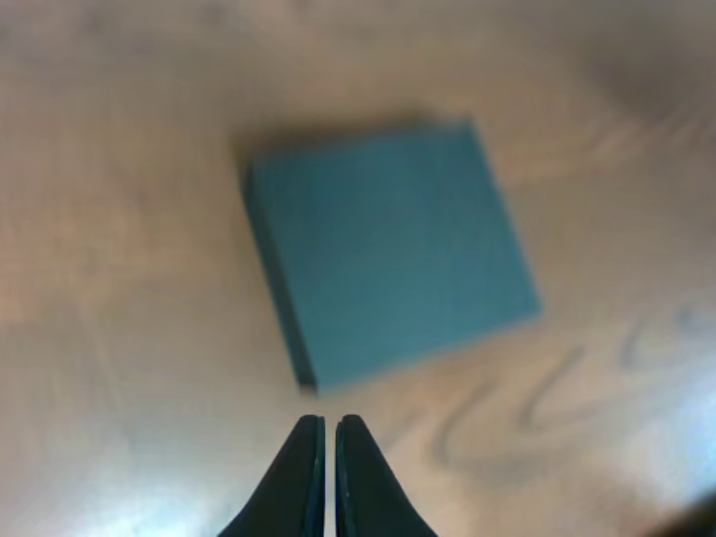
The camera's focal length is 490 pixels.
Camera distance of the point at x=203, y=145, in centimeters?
Maybe 44.1cm.

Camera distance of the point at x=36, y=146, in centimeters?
Maybe 39.7cm.

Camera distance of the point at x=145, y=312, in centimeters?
Maybe 39.5cm.

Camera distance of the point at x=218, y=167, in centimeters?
Maybe 44.1cm.

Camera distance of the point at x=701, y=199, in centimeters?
Maybe 61.3cm.

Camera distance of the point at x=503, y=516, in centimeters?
Maybe 45.0cm.

